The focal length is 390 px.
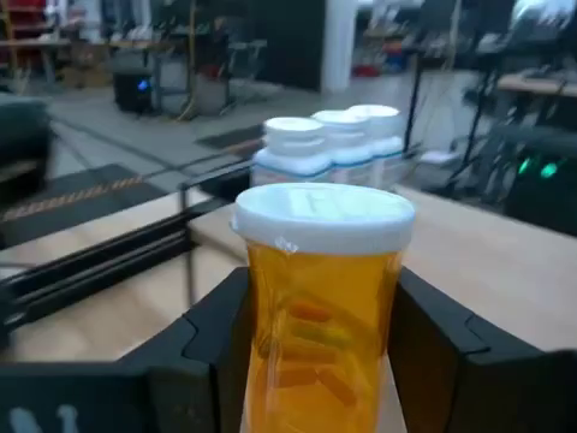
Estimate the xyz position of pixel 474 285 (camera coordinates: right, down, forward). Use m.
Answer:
(0.121, 0.045, 0.260)

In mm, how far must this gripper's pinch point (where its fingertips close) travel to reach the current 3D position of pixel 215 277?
407

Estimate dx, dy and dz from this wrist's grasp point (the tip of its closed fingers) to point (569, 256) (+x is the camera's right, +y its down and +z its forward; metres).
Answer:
(0.204, 0.011, 0.191)

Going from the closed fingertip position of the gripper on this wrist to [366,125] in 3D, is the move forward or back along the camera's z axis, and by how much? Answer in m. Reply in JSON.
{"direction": "forward", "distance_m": 0.199}

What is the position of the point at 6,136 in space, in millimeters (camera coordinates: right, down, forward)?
(-128, -36, 171)

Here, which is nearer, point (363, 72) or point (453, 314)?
point (453, 314)

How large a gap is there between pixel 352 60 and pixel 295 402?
517.0 cm

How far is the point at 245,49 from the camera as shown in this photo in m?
4.638

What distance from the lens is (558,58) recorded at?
2918 mm

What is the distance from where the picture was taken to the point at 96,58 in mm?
4502

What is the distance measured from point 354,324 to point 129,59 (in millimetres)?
5169

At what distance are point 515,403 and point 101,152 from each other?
11.672ft

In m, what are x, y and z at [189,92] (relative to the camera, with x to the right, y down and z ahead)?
(-1.097, -1.368, 4.277)

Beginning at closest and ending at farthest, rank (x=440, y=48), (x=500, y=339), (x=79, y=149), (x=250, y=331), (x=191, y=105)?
(x=500, y=339) < (x=250, y=331) < (x=440, y=48) < (x=79, y=149) < (x=191, y=105)

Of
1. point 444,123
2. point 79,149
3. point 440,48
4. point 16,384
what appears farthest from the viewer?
point 444,123

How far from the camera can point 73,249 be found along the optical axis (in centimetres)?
52.6

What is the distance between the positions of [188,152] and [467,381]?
132.33 inches

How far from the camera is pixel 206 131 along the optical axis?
3834 mm

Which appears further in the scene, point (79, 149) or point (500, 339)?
point (79, 149)

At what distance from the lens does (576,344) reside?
215 mm

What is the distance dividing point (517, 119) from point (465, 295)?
3.104 meters

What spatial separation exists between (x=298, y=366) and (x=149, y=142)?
12.007 ft

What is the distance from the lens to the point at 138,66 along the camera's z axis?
14.656ft

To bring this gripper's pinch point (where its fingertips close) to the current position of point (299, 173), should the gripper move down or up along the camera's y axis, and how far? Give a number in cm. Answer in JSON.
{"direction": "up", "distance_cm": 4.8}

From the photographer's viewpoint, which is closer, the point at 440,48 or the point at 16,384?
the point at 16,384

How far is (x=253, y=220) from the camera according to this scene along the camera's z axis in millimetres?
89

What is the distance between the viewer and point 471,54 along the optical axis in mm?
2986
